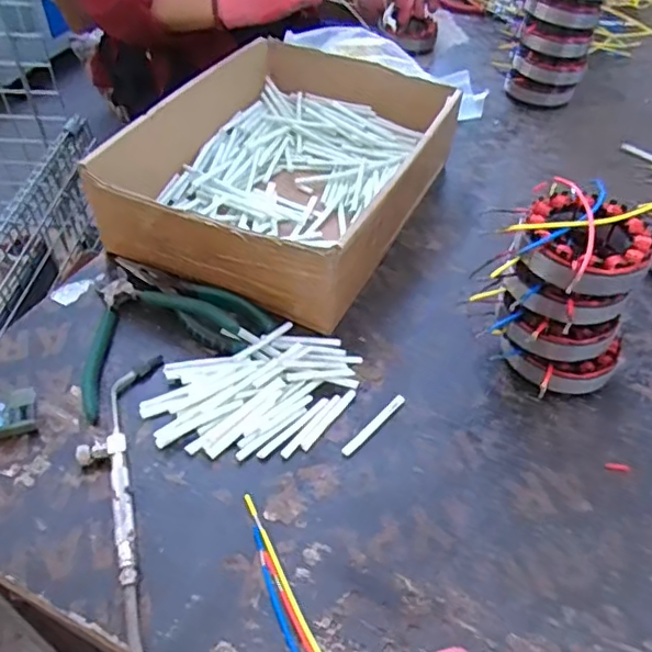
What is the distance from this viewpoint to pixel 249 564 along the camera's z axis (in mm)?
377

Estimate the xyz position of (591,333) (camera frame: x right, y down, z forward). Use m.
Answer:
(0.188, 0.005, 0.439)

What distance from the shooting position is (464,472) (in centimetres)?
42.8

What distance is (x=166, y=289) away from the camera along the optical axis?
1.694ft

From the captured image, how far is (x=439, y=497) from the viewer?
1.363 ft

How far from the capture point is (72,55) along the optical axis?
3.642 ft

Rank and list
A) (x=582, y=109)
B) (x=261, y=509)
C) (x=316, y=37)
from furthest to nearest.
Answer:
(x=582, y=109)
(x=316, y=37)
(x=261, y=509)

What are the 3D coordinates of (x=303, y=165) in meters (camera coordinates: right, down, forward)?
(-0.024, -0.171, 0.657)

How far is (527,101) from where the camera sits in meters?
0.798

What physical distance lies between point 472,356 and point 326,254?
0.152 metres

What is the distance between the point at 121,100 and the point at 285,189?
0.610 meters

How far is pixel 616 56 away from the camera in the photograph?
35.10 inches

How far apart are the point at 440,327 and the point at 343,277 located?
0.336 feet

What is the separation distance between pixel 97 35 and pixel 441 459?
983 millimetres

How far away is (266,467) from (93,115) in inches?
36.40

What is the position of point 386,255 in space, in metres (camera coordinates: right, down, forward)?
(0.057, -0.066, 0.582)

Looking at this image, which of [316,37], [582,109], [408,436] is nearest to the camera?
[408,436]

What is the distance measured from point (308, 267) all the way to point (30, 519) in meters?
0.252

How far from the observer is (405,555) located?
385 millimetres

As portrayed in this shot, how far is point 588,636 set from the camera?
35.3 centimetres

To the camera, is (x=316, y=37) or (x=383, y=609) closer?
(x=383, y=609)

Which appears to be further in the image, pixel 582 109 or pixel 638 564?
pixel 582 109

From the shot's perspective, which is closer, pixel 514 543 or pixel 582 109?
pixel 514 543
